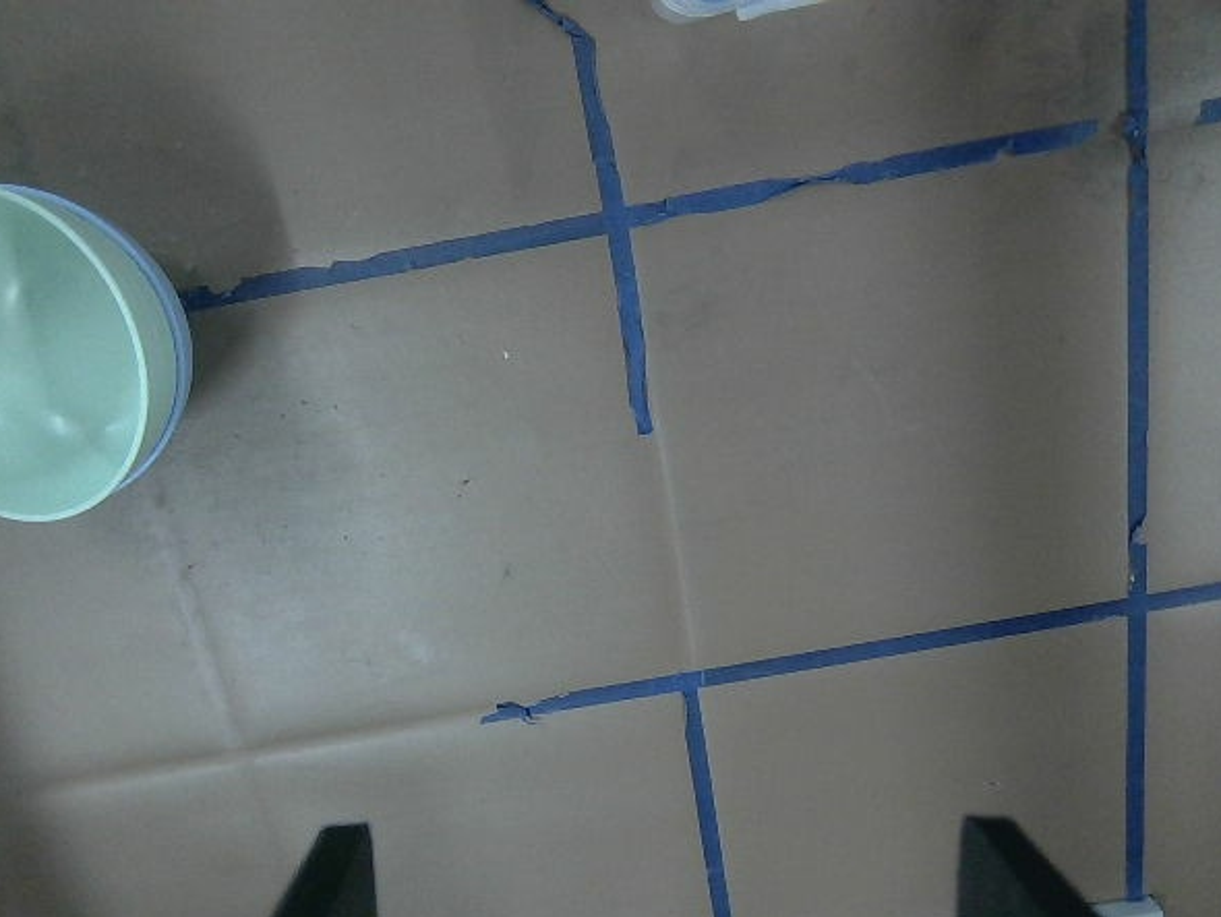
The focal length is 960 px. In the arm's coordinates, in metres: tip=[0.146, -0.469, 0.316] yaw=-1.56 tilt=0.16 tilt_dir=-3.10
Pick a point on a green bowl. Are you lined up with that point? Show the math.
Green bowl: at (54, 340)
Where the gripper would land: (612, 455)
Offset right in the image ≈ -0.254 m
Offset up in the image ≈ 0.061 m
Image right, in the arm's axes = (cos(yaw), sin(yaw)) = (cos(-1.56), sin(-1.56)) = (0.011, -1.000)
Image up, in the arm's axes = (-sin(yaw), cos(yaw)) = (1.000, 0.011)
Move = offset right × image right + offset up × image up = -0.254 × (0.011, -1.000) + 0.061 × (1.000, 0.011) = (0.058, 0.255) m
Goal = tip + move = (0.146, -0.469) + (0.058, 0.255) = (0.204, -0.214) m
Length of the move = √(0.058² + 0.255²) = 0.262 m
Lined up (within 0.02 m)? 0.262 ≥ 0.02, so no
